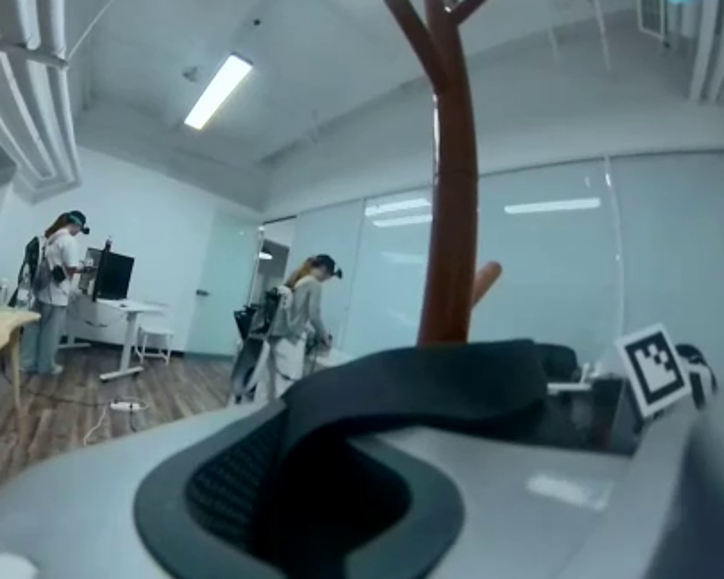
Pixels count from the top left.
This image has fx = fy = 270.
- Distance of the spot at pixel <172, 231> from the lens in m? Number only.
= 3.17
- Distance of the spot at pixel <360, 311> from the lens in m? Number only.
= 2.82
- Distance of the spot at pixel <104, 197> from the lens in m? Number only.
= 2.37
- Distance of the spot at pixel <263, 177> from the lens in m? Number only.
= 4.37
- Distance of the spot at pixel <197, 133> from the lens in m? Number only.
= 3.33
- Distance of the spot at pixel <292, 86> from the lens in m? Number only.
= 2.56
